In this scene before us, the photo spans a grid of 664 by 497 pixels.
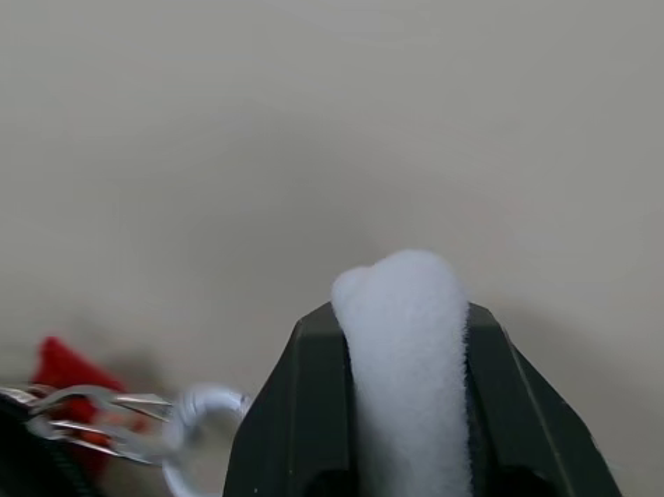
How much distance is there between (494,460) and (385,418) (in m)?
0.014

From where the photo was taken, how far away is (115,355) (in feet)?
0.410

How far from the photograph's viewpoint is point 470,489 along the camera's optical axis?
0.204ft

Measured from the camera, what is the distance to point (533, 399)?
63 millimetres

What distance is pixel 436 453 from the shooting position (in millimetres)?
63

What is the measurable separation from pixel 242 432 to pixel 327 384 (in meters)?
0.011

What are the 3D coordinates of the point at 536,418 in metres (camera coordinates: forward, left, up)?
(0.060, -0.023, -0.019)

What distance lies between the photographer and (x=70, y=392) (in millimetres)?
110

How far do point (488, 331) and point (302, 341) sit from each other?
0.084 feet

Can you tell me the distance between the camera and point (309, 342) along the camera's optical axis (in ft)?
0.242

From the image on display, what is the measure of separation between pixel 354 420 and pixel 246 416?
13mm

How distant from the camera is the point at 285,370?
70mm

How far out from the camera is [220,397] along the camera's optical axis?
0.112m

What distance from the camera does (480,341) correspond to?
72mm

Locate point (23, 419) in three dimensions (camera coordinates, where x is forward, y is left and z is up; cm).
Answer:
(10.6, 6.1, -3.4)

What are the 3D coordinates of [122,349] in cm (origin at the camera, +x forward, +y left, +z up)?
(12.5, 4.8, -2.3)

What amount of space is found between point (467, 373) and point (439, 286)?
1.4cm
